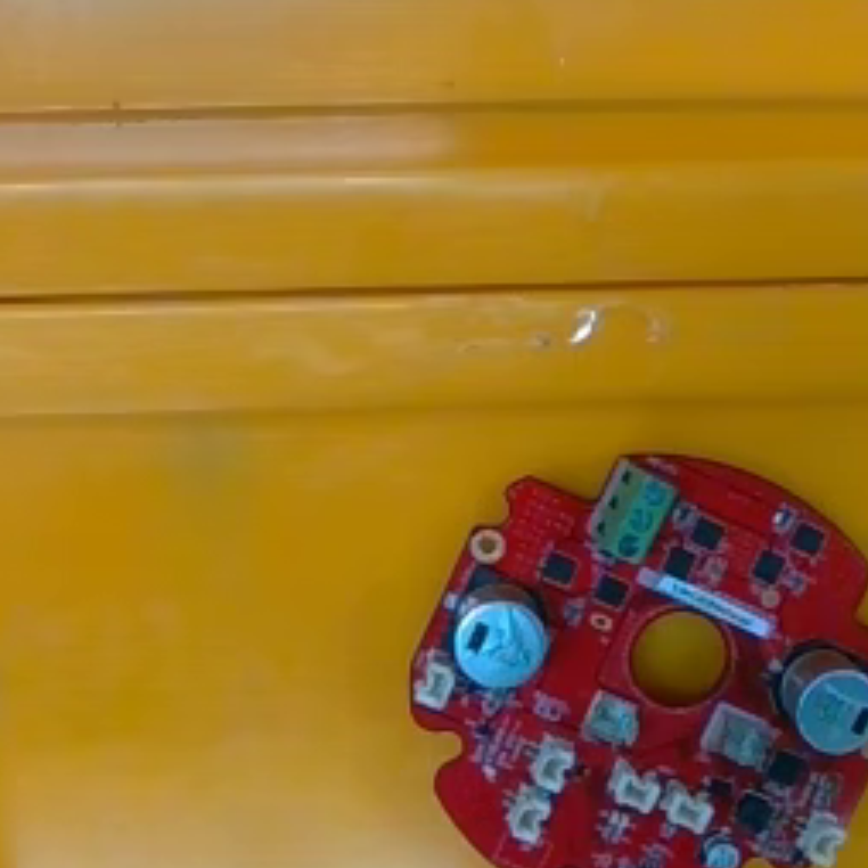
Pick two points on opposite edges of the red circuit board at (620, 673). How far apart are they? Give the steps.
Physical size ≈ 9.0 cm
Endpoints: (446, 593), (865, 785)
Size in the image = √((865 - 446)² + (785 - 593)²) = 461 px
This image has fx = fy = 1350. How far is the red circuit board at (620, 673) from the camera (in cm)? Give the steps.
Distance from the camera = focal length · physical size / size in the image = 1350 · 9.0 / 461 = 26.4 cm
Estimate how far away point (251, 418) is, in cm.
24.4
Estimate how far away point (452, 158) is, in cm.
18.3
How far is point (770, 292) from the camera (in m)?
0.176
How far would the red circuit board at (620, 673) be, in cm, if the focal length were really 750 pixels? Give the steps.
Distance from the camera = focal length · physical size / size in the image = 750 · 9.0 / 461 = 14.6 cm
